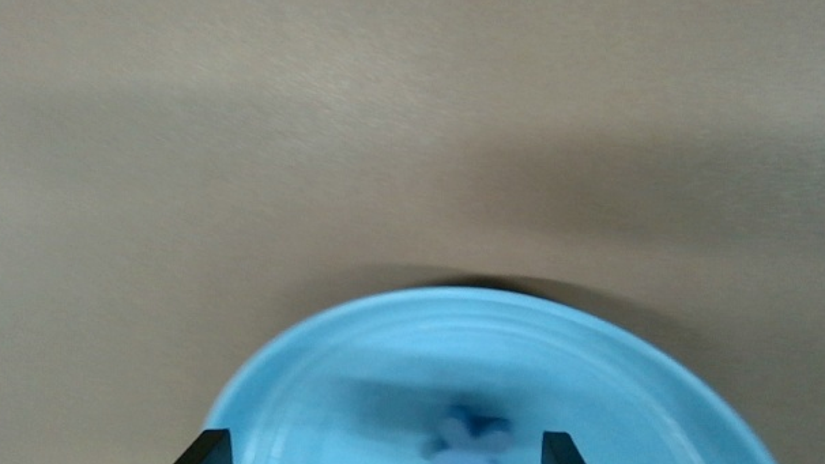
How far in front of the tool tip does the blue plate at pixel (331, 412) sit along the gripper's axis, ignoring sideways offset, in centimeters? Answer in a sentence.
For the fingertips to be even with the blue plate at pixel (331, 412), the arm must advance 2.8 centimeters.

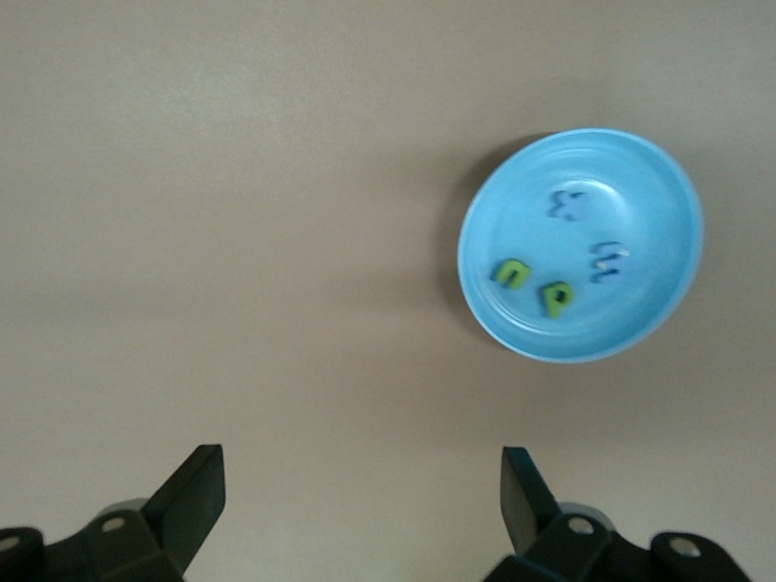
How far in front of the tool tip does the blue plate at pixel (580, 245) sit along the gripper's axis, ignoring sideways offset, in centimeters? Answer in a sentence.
For the fingertips to be even with the blue plate at pixel (580, 245), the arm must advance 25.2 centimeters.

